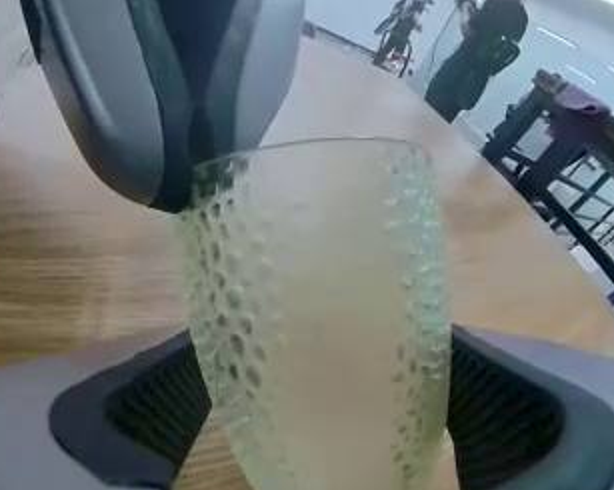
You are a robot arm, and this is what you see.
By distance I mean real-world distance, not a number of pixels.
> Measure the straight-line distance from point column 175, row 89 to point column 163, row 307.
4.7in.
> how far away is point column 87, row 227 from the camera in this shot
5.7in.
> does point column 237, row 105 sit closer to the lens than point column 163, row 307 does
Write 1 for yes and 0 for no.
1
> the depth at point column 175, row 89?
2.0in.
